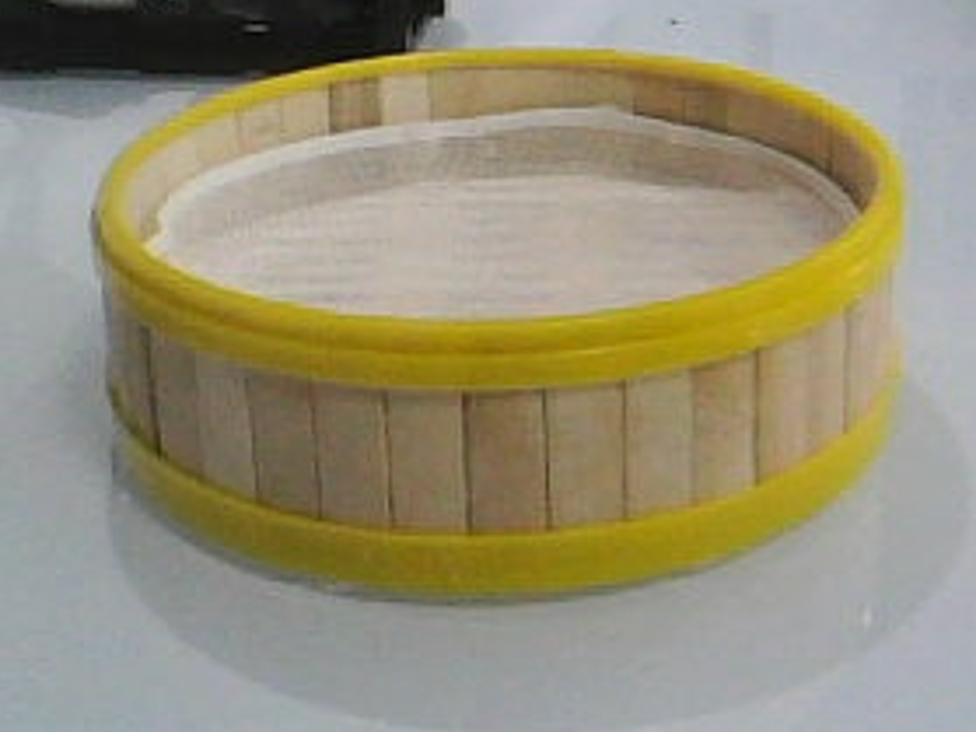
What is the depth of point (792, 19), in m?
0.855
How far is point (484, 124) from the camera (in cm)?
57.7
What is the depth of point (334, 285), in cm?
49.9
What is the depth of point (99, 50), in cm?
76.3
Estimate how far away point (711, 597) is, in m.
0.408
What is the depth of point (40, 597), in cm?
41.0
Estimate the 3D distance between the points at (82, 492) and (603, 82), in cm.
21.9
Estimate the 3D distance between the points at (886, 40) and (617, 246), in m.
0.350
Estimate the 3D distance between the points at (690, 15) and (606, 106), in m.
0.319
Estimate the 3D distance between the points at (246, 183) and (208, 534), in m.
0.146
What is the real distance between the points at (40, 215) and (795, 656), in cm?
36.5
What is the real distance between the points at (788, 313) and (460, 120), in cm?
20.6
